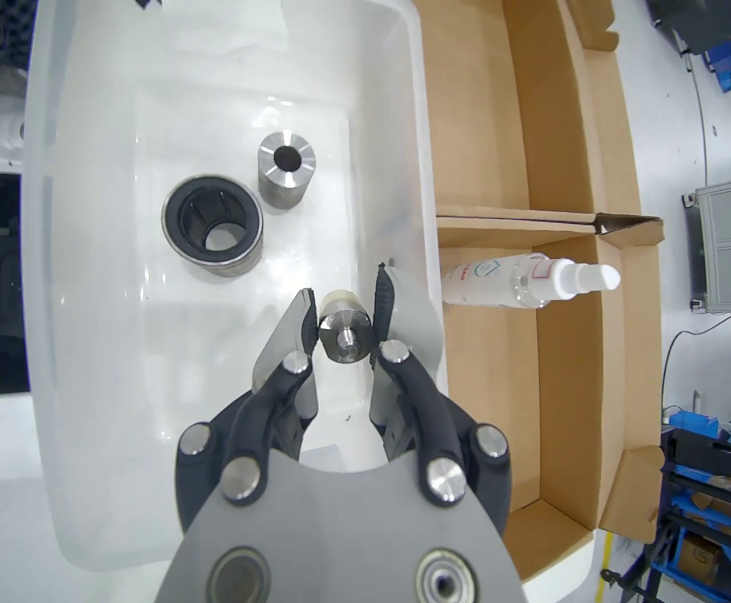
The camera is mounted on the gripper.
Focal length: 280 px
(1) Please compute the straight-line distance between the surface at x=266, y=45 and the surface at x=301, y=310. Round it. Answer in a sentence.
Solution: It comes to 19cm.
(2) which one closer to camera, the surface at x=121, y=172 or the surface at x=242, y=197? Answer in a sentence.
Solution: The surface at x=242, y=197 is closest.
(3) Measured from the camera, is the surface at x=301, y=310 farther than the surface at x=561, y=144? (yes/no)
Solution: no
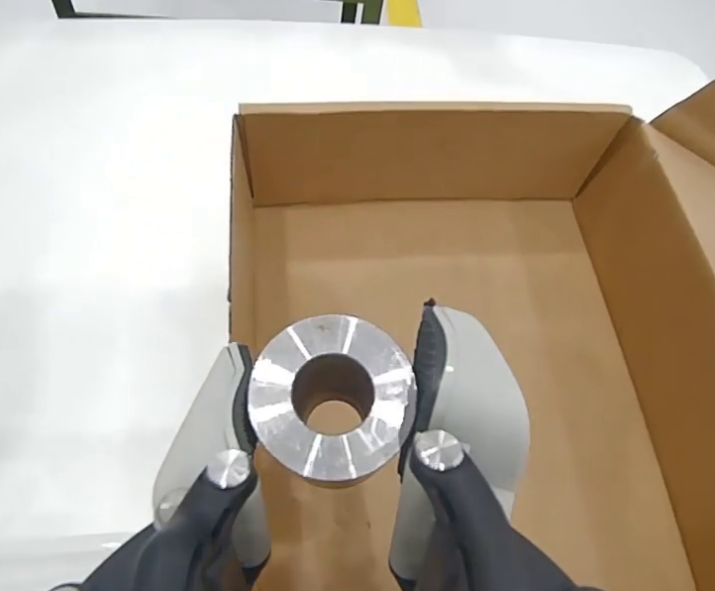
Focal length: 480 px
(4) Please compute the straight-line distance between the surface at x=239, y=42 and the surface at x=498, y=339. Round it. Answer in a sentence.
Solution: It comes to 29cm.
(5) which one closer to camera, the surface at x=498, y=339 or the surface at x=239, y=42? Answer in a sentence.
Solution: The surface at x=498, y=339 is closest.
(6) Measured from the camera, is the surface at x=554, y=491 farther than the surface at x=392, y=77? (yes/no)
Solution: no
